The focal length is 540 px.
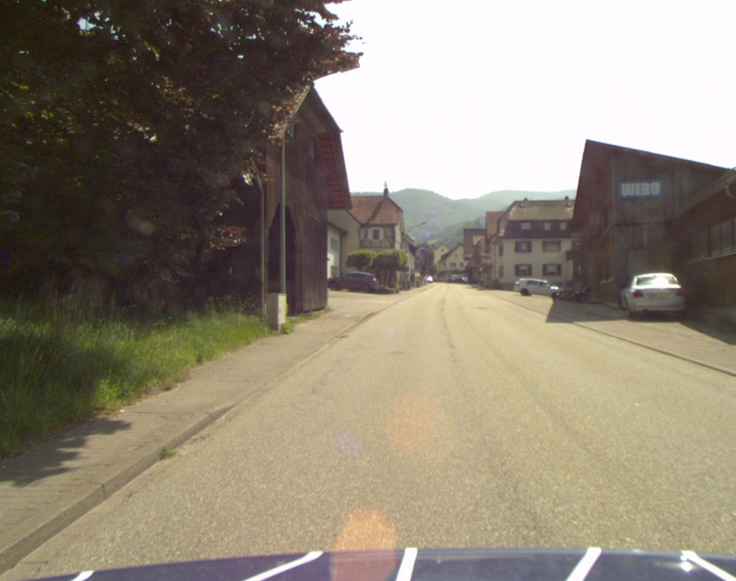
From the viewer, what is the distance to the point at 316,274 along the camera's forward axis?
20875 mm

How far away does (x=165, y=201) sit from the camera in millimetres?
5474

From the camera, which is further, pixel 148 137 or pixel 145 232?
pixel 145 232

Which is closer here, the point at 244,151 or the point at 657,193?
the point at 244,151

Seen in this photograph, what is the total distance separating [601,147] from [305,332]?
14642mm

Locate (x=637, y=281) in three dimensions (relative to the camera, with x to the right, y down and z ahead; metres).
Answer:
(9.11, -0.28, 17.51)

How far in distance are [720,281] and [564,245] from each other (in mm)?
53353

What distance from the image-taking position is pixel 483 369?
922cm

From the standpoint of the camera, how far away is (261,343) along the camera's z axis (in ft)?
42.3

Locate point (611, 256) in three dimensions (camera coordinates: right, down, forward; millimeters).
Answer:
(11034, -1544, 23526)

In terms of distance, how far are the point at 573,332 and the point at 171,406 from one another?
11.8 meters

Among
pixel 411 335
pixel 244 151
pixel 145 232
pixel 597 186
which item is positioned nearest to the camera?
pixel 244 151

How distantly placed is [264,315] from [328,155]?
381 inches

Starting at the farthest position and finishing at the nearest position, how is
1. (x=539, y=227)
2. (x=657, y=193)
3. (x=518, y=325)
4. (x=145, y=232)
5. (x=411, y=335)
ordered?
(x=539, y=227) → (x=657, y=193) → (x=518, y=325) → (x=411, y=335) → (x=145, y=232)

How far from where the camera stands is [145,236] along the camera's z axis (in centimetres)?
752

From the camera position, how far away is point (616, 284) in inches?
850

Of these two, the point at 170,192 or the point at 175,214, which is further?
the point at 175,214

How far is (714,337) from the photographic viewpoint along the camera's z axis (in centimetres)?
1320

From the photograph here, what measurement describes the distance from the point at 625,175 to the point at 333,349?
15.6 metres

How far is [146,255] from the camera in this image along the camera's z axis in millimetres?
7245

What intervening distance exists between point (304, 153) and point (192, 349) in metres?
11.1

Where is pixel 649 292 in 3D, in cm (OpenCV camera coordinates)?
(895, 7, 1643)

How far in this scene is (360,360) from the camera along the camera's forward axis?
1078 cm
